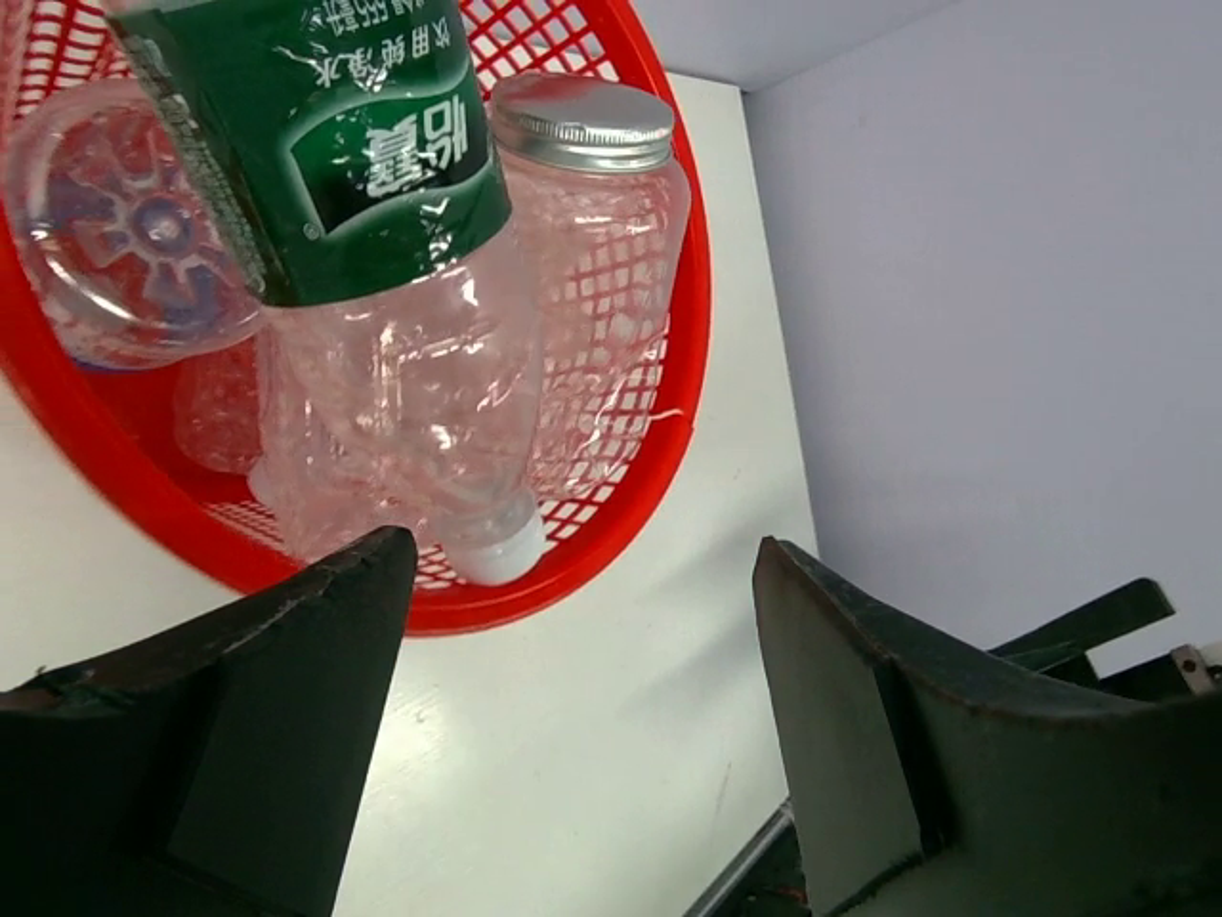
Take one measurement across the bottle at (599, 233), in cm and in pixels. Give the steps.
Actual size ≈ 13.4 cm
Opposite edges: (581, 76), (626, 459)
Apparent size = √((626 − 581)² + (459 − 76)²) = 386 px
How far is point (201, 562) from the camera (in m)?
0.167
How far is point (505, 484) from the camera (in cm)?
21.0
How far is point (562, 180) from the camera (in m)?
0.203
